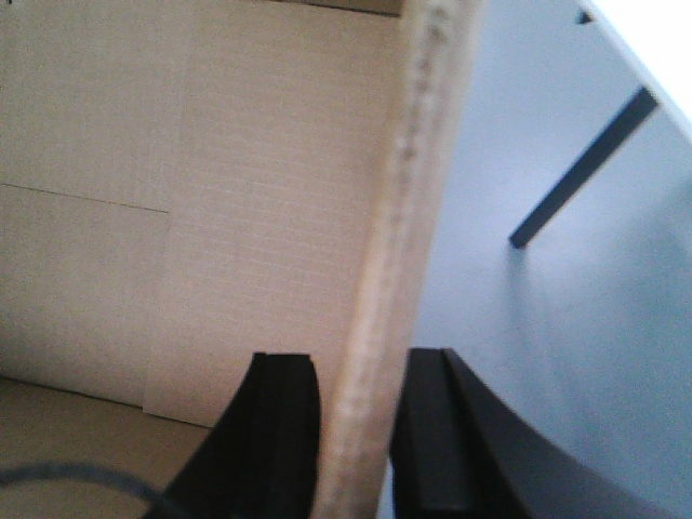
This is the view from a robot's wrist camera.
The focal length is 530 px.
camera depth of the spot at (120, 468):
10.5 in.
the spot at (241, 338) distance from lens:
12.1 in.
the spot at (195, 503) camera depth:
2.8 in.
